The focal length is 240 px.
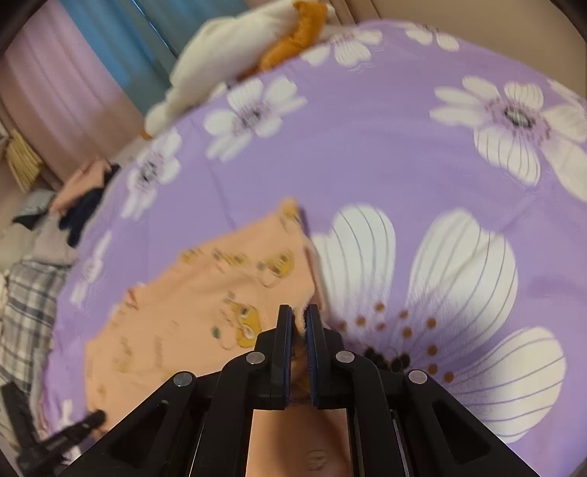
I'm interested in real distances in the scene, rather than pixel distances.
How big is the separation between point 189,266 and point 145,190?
0.41 metres

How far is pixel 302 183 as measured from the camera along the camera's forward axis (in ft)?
0.77

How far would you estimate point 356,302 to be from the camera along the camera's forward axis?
137 millimetres

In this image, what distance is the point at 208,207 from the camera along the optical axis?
298 mm

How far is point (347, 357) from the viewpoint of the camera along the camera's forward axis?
0.250 ft

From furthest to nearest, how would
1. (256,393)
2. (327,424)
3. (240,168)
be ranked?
(240,168) → (327,424) → (256,393)

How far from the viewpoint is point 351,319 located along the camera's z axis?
0.434 feet

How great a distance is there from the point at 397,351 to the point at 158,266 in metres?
0.29

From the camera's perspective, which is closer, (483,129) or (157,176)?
(483,129)

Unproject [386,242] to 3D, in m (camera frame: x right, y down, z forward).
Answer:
(0.063, 0.003, 0.153)

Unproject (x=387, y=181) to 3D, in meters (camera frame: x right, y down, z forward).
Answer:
(0.079, -0.049, 0.186)

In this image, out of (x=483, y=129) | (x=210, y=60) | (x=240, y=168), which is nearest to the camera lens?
(x=483, y=129)

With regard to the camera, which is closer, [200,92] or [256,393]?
[256,393]

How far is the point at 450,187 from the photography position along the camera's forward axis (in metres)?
0.15

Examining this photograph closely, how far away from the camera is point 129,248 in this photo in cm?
37.7

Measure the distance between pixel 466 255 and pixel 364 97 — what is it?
28.9cm

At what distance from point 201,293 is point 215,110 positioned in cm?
46.6

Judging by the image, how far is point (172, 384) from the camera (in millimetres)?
63

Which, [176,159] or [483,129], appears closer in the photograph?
[483,129]

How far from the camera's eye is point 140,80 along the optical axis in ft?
2.90

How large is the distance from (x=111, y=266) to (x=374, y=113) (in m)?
0.54

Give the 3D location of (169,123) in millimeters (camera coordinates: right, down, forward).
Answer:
(-444, -418, 701)

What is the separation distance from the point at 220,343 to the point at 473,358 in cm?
16.0
